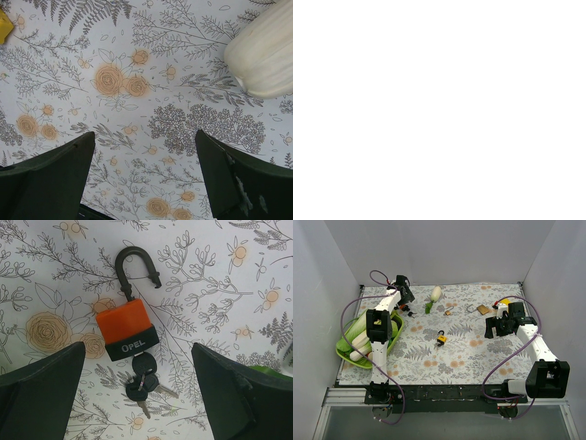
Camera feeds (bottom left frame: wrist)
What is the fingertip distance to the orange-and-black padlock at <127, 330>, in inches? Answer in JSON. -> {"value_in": 0.7}
